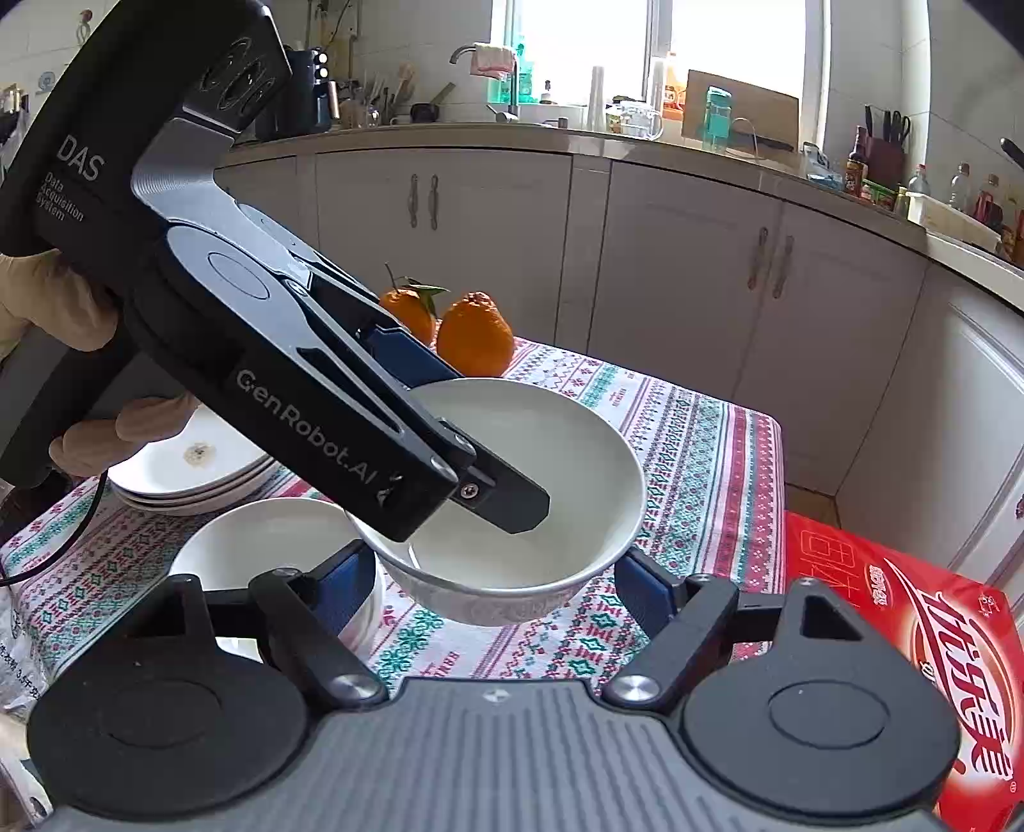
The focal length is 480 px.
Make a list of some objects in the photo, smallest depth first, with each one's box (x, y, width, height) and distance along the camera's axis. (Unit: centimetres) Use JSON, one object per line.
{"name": "black kitchen appliance", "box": [28, 549, 932, 283], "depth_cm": 4.6}
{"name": "white plate", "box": [170, 498, 189, 93], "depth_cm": 23.8}
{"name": "white plate", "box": [112, 463, 166, 54], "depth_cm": 30.8}
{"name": "white plate", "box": [109, 406, 159, 92], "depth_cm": 35.8}
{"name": "orange fruit", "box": [436, 292, 79, 85], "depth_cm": 46.3}
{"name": "orange fruit", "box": [380, 288, 56, 58], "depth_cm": 49.6}
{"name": "brown glass bottle", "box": [844, 126, 23, 71], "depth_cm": 88.5}
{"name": "pink cloth", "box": [470, 44, 45, 36], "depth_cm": 109.2}
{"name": "black kitchen appliance", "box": [255, 49, 77, 92], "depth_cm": 110.3}

